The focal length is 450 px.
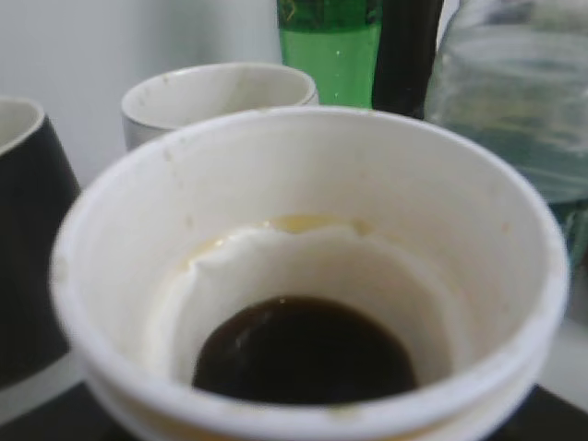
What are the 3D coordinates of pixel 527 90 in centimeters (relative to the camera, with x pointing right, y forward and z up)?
(6.2, 12.0, 3.4)

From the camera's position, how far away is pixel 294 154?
0.343ft

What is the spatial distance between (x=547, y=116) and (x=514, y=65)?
1.7 centimetres

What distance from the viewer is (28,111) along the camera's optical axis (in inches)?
7.40

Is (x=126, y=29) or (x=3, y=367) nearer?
(x=3, y=367)

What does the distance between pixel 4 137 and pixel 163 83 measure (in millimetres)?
72

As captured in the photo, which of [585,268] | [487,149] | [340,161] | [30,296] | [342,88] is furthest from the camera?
[342,88]

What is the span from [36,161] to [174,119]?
66 millimetres

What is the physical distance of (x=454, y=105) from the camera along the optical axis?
133 mm

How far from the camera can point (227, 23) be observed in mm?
339

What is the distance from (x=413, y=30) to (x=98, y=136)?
22.9cm

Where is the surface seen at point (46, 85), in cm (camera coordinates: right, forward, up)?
(-15.0, 27.6, 8.2)

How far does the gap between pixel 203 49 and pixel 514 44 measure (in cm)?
25.4

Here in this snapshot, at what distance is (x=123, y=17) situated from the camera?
289 millimetres

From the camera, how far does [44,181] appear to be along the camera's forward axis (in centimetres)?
16.8

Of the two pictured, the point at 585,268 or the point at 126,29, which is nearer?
the point at 585,268

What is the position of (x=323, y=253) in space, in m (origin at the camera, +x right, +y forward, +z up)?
(0.007, 0.114, -0.008)

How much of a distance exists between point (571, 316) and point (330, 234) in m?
0.140

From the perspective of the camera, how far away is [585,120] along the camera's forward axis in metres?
0.120

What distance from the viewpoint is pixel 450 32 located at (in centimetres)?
14.0

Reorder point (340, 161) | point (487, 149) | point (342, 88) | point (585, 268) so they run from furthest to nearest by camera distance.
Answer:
1. point (342, 88)
2. point (585, 268)
3. point (487, 149)
4. point (340, 161)

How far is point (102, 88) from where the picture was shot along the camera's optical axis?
11.73 inches

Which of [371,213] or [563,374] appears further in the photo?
[563,374]
